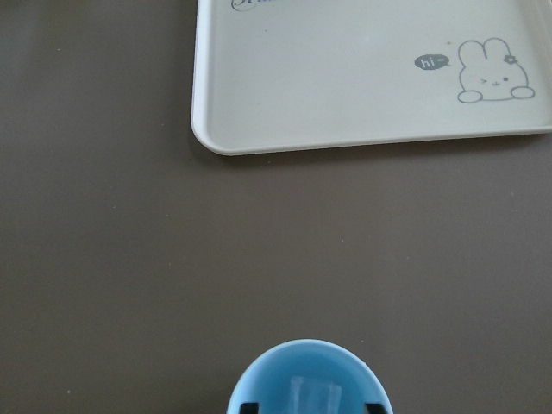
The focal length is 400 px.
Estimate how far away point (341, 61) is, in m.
0.347
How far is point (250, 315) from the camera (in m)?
0.278
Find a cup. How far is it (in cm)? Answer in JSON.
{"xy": [260, 389], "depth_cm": 21.8}
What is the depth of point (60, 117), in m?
0.354
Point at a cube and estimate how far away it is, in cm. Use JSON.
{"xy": [312, 399], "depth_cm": 23.7}
